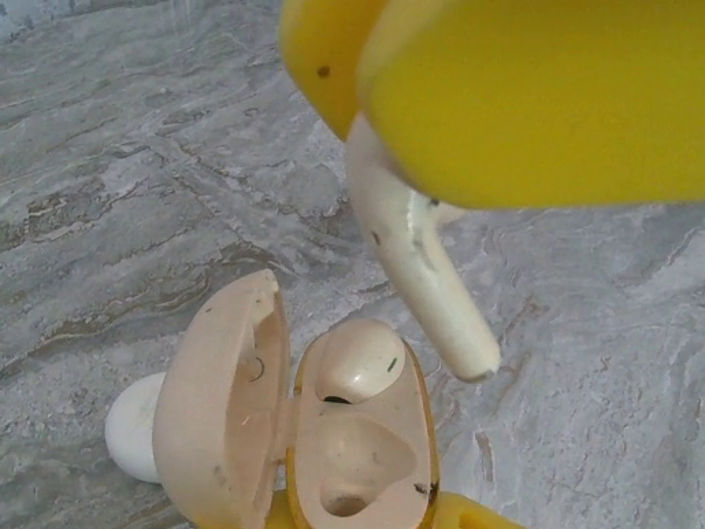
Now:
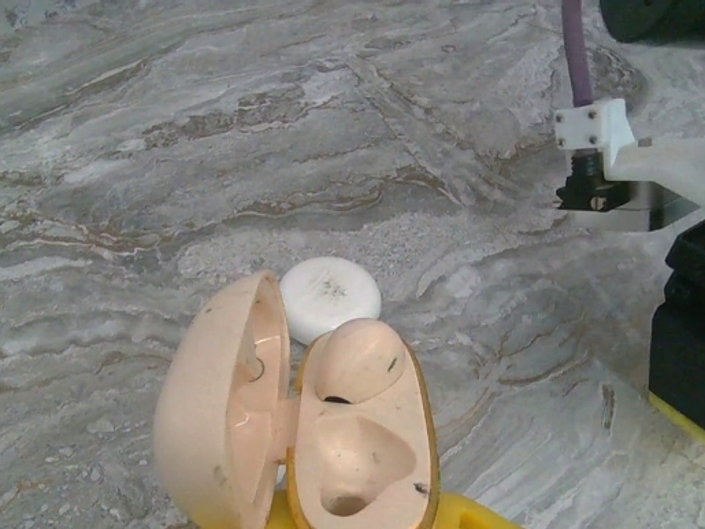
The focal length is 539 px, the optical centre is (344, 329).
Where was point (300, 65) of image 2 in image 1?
[94, 154]
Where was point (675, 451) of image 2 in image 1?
[557, 484]
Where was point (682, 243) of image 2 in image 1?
moved
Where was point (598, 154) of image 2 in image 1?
moved
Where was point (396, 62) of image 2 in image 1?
[199, 134]
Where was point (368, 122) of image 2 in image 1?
[181, 204]
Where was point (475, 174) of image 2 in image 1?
[303, 239]
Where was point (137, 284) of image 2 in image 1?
out of view
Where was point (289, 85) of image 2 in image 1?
[85, 179]
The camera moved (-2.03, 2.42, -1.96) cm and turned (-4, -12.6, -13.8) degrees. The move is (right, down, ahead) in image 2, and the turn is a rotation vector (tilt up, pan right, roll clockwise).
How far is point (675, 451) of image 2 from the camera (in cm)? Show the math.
In image 1: (557, 484)
Lens distortion: small
Without the rotation = (557, 484) rotated by (4, 12.6, 13.8) degrees = (657, 524)
Shift in y = 524 - 451 = 73 px
Pixels from centre = 524 - 329 = 195 px
Depth = (focal length × move down - pixels from centre × move ahead) / shift = (539 × 2.42 - 195 × (-1.96)) / 73 = (1304.38 - (-382.2)) / 73 = 1686.58 / 73 = 23.1 cm
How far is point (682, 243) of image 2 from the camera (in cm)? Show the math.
In image 1: it moved, so can't triangulate
Depth by eye ≈ 15.7 cm
